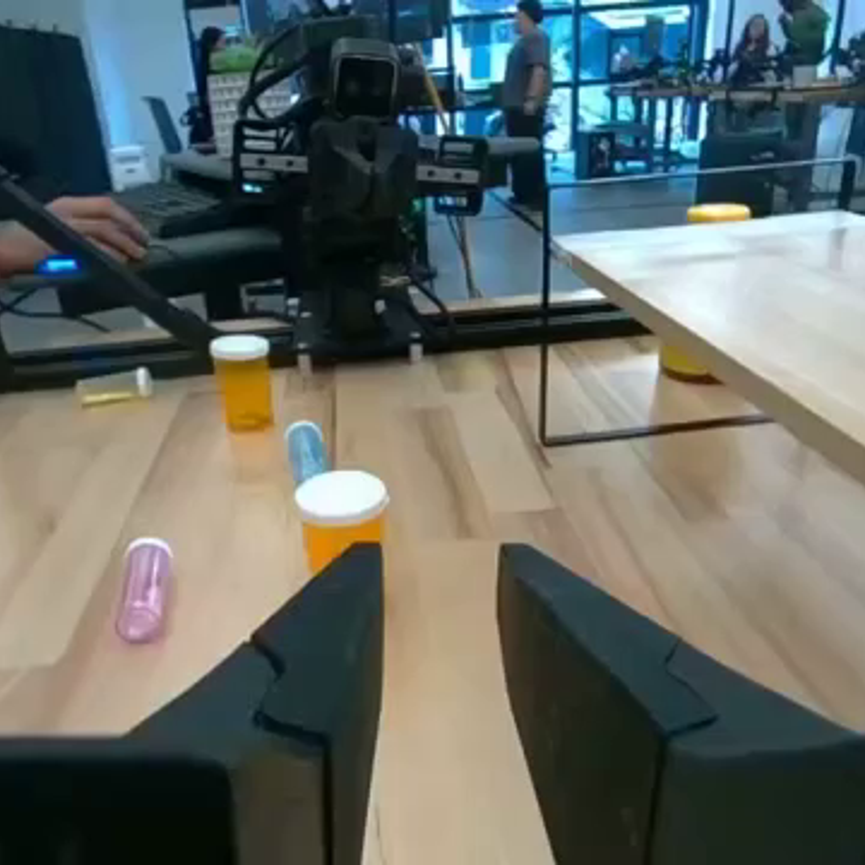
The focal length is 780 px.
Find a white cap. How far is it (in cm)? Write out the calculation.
Pixel: (339, 500)
Edge pixels: (296, 498), (388, 498)
Apparent size = 388 − 296 = 92 px
Real size ≈ 4.4 cm
Distance = focal length × real size / apparent size = 780 × 4.4 / 92 = 37.3 cm
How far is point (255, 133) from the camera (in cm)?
55.7
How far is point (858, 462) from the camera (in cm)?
22.2
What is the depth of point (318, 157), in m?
0.532
